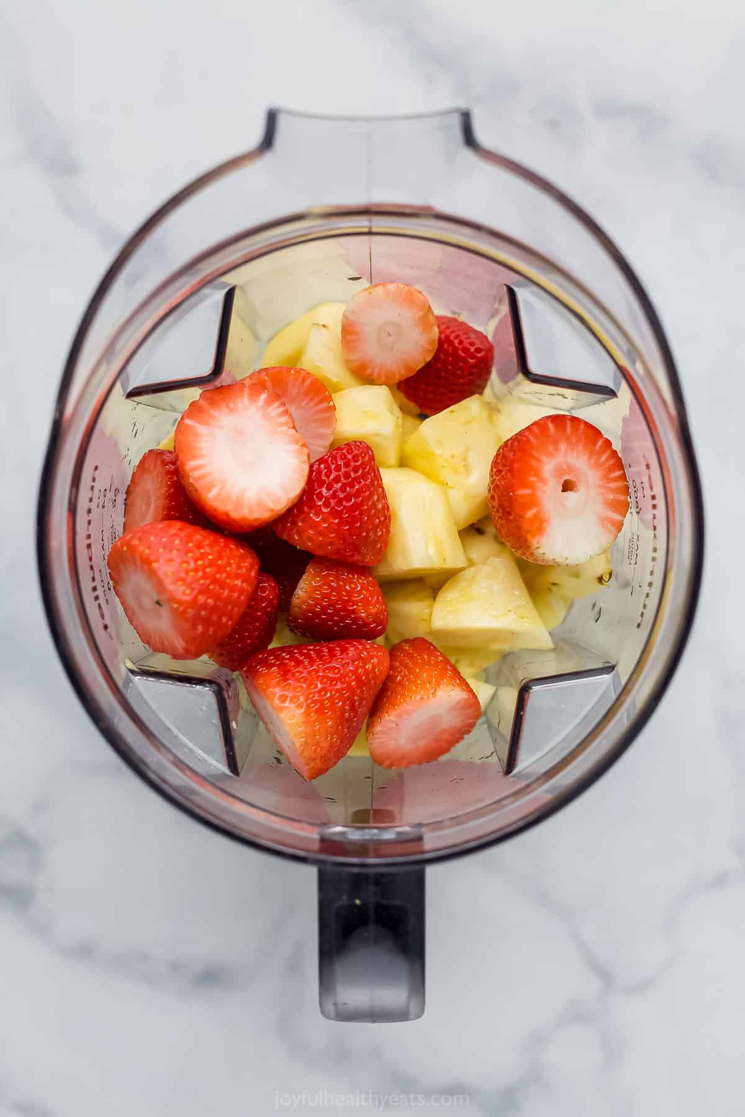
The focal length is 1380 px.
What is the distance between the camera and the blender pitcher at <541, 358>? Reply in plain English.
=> Its depth is about 410 millimeters.
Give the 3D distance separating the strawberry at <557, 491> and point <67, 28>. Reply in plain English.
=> Best guess: 221 millimeters.
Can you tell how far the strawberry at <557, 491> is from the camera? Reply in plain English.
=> Approximately 369 millimeters.
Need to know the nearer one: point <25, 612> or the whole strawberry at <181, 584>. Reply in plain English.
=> The closer one is the whole strawberry at <181, 584>.
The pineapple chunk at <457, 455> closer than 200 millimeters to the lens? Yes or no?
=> No
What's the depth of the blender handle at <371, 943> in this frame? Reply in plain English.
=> Close to 365 millimeters.
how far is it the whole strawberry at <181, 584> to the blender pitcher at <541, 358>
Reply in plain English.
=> 133 millimeters or so.
